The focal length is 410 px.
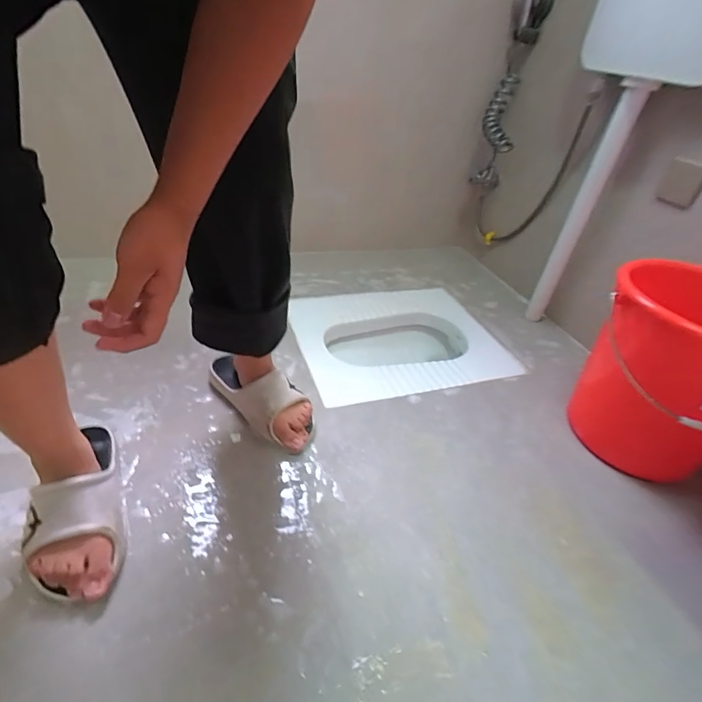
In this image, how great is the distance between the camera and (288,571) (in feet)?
2.044

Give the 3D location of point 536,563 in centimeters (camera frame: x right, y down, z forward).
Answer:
(30.2, 34.6, 66.7)

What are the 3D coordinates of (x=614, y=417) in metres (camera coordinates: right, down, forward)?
(0.584, 0.148, 0.910)

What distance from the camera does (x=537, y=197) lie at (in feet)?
4.374

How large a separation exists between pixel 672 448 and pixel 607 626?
15.37 inches

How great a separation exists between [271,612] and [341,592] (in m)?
0.101

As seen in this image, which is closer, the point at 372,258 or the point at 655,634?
the point at 655,634

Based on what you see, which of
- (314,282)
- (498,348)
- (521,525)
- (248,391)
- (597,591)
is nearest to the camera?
(597,591)

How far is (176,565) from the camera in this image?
0.610 meters

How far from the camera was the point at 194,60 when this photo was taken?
364 mm

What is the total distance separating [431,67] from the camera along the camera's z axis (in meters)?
1.464

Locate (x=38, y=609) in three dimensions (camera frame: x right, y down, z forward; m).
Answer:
(-0.414, 0.342, 0.544)

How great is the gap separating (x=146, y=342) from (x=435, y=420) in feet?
2.218

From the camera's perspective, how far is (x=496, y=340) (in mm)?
1229

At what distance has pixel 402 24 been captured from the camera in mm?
1460

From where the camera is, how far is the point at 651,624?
0.588m

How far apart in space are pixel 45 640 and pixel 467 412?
85.9cm

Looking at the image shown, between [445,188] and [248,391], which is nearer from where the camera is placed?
[248,391]

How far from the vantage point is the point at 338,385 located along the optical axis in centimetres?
109.9

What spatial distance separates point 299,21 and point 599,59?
93.5cm

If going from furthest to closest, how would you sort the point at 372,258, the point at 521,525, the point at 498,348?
the point at 372,258 → the point at 498,348 → the point at 521,525

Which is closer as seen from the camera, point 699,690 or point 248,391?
point 699,690

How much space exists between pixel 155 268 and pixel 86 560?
1.432 feet
